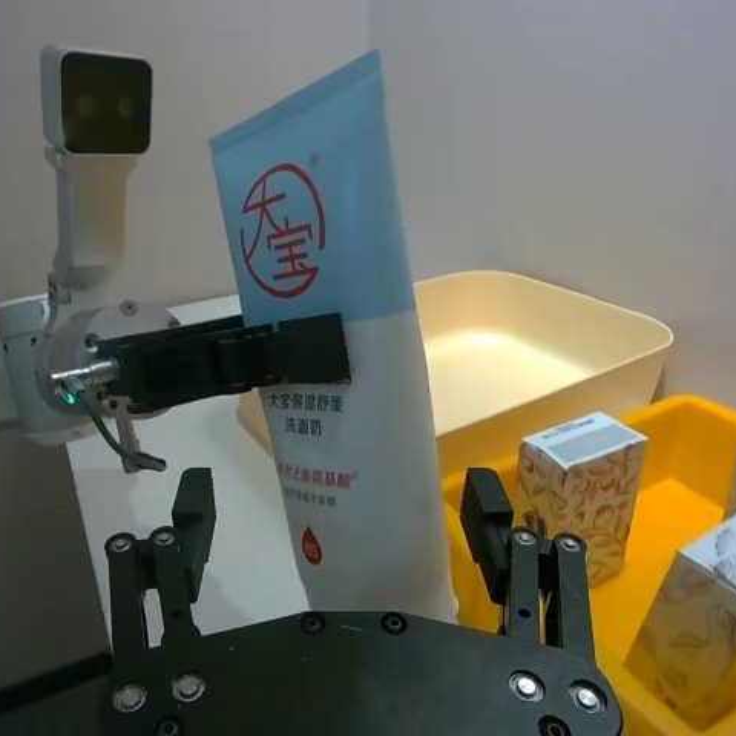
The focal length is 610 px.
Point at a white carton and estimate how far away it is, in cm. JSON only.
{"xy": [578, 466], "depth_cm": 31.3}
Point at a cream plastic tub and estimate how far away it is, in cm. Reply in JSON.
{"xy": [526, 353], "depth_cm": 65.6}
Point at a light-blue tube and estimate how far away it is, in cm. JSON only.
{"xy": [305, 180], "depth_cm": 16.1}
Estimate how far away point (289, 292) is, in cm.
17.2
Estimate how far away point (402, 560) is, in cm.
17.3
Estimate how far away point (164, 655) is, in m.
0.12
